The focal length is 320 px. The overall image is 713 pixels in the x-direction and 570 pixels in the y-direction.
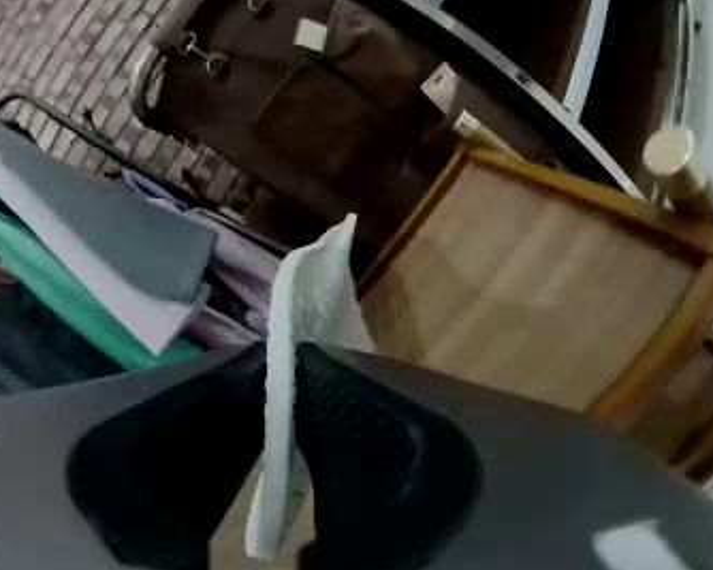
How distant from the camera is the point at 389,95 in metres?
0.363

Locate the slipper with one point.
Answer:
(314,285)

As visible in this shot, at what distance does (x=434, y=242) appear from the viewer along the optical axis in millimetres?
365

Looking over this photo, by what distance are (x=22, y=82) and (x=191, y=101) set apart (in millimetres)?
872

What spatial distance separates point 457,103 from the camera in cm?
38.8

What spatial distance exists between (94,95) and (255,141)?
72.1 centimetres

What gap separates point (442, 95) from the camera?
1.248 feet

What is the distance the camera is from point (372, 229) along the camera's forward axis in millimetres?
459

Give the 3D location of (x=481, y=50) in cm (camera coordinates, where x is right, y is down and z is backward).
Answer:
(18.6, -30.2, -35.9)

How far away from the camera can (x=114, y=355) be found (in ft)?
1.537

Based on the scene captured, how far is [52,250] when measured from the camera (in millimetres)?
362

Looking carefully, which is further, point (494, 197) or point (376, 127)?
point (376, 127)

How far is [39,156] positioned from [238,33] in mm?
342

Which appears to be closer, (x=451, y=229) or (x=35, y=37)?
(x=451, y=229)

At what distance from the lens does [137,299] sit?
1.301 ft

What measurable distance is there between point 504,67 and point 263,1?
0.348 m

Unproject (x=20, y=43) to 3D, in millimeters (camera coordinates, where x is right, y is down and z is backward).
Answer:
(-1033, -678, -471)

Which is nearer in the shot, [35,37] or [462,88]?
[462,88]
